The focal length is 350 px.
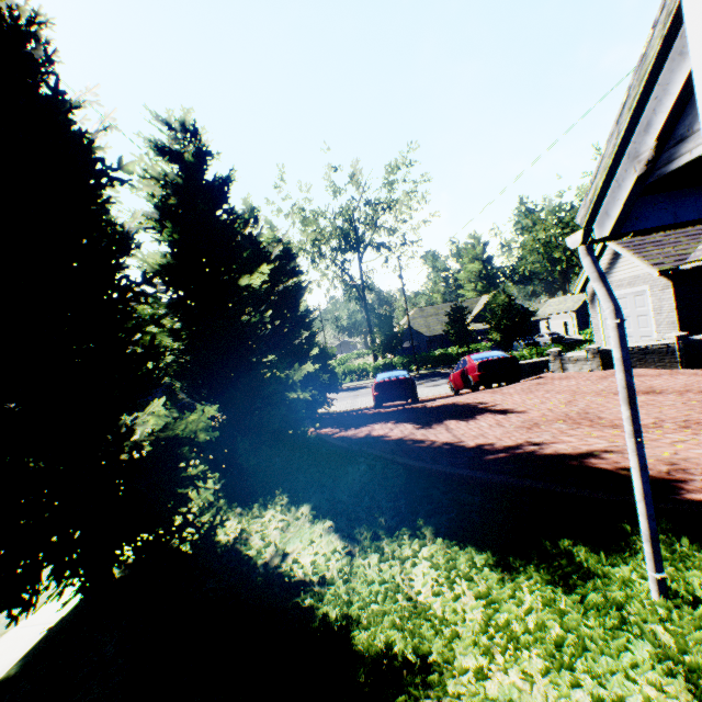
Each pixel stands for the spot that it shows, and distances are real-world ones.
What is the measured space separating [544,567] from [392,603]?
65.5 inches

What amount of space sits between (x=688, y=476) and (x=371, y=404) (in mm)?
19032

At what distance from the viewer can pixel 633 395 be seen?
117 inches

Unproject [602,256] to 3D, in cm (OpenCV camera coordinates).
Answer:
(1230, -464, 1716)

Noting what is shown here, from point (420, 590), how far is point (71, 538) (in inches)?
174

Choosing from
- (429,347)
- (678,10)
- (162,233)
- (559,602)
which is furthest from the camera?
(429,347)

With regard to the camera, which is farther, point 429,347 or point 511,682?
point 429,347

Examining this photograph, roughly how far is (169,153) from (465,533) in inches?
468

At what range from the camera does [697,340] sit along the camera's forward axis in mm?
11078

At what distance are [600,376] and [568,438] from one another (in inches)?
249

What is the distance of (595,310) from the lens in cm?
1844

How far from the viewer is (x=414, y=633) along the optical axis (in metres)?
3.46

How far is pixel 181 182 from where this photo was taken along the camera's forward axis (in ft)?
32.0

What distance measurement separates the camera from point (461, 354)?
3547cm

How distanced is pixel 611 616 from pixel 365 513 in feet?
11.0

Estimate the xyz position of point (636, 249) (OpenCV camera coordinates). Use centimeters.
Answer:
(1201, -426, 1475)

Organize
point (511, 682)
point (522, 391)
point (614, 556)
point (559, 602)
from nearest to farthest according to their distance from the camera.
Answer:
point (511, 682), point (559, 602), point (614, 556), point (522, 391)

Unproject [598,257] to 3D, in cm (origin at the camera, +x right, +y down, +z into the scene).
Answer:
(1213, -460, 1722)

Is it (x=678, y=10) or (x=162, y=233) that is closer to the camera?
(x=678, y=10)

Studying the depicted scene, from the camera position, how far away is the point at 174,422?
5.81 meters

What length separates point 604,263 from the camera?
674 inches

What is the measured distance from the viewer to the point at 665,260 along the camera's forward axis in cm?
1384

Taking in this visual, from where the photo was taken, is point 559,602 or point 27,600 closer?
point 559,602
